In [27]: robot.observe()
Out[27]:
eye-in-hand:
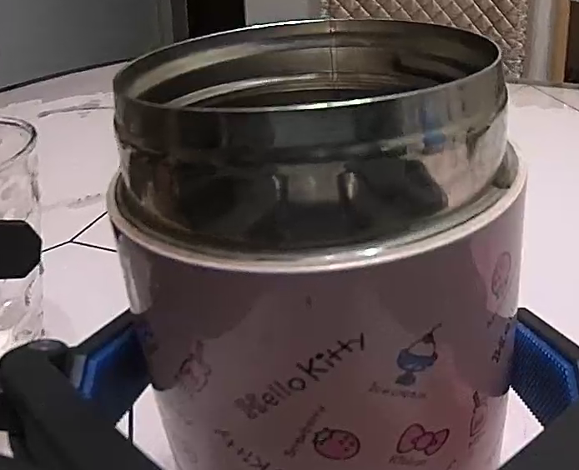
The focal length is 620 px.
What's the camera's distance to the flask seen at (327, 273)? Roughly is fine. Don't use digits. Seventy-nine millimetres.
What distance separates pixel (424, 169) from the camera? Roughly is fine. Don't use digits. Seventy-nine millimetres.
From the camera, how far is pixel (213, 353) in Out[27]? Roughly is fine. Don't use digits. Eighty-six millimetres.
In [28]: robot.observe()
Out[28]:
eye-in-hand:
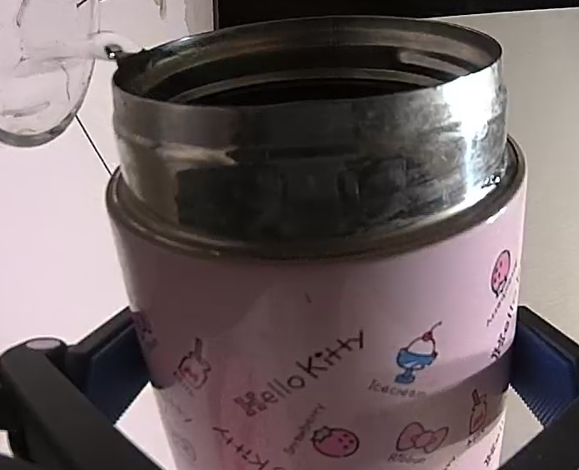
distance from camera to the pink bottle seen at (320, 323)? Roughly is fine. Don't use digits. Eighty-three millimetres.
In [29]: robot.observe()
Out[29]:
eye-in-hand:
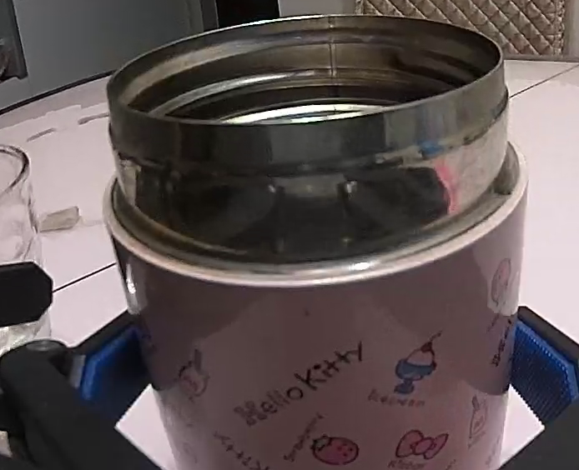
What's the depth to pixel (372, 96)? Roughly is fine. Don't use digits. One hundred fifteen millimetres.
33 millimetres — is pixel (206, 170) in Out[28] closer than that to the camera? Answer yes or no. No.
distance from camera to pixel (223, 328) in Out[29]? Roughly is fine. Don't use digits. Eighty-three millimetres.
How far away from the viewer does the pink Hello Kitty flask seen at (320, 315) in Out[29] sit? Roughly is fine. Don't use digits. Seventy-eight millimetres.
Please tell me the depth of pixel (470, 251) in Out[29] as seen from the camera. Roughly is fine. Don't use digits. Eighty-one millimetres.
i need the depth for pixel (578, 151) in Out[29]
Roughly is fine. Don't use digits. Three hundred fifty-six millimetres.
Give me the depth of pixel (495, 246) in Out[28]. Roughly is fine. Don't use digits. Eighty-seven millimetres.
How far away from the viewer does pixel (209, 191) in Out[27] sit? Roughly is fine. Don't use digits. Seventy-eight millimetres.
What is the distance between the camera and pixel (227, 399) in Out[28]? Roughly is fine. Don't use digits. Ninety-four millimetres.
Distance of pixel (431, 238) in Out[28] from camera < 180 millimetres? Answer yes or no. Yes.
